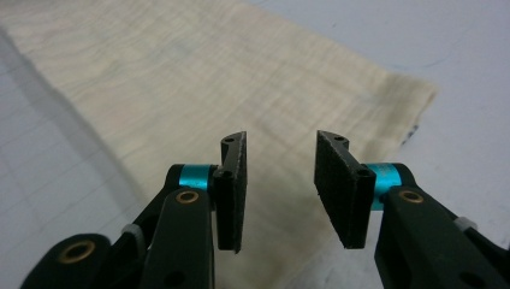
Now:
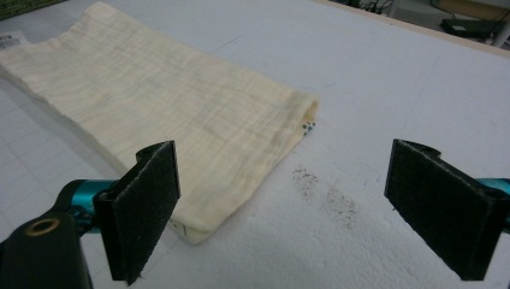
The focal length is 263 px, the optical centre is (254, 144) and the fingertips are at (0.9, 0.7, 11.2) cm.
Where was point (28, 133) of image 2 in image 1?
[15, 111]
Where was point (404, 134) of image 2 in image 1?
out of view
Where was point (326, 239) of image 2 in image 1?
out of view
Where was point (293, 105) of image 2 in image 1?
[396, 100]
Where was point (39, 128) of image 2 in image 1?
[29, 105]
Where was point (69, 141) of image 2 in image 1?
[64, 129]
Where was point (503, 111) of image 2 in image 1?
out of view
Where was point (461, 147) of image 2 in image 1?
out of view
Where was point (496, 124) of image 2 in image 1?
out of view
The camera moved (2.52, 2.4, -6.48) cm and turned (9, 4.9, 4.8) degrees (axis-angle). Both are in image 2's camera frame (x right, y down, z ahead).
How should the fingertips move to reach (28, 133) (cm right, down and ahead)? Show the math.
In image 1: (15, 111)
Lens distortion: small
Without the rotation = (15, 111) rotated by (-9, -4.9, -4.8) degrees = (-30, 174)
Disparity in x = -30 - 28 = -58 px
Pixels from centre = -30 - 254 = -284 px
Depth = (focal length × move right - pixels from centre × move ahead) / disparity = (263 × 2.52 - (-284) × (-6.48)) / (-58) = (662.76 - 1840.32) / (-58) = -1177.56 / (-58) = 20.3 cm
Right of the camera ≈ -17.7 cm
Down from the camera ≈ -0.9 cm
Offset = (right, down, depth) - fingertips = (-17.7, -0.9, 20.3) - (0.9, 0.7, 11.2) = (-18.6, -1.6, 9.1) cm
Between the fingers? no
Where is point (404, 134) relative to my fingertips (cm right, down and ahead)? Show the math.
In image 1: out of view, so can't triangulate
Depth ≈ 21.2 cm
Right of the camera = (x - centre x) × depth / focal length = (404 - 254) × 21.2 / 263 = 12.1 cm
Down from the camera = (y - centre y) × depth / focal length = (134 - 144) × 21.2 / 263 = -0.8 cm
Offset = (right, down, depth) - fingertips = (12.1, -0.8, 21.2) - (0.9, 0.7, 11.2) = (11.2, -1.5, 10.0) cm
Between the fingers? no
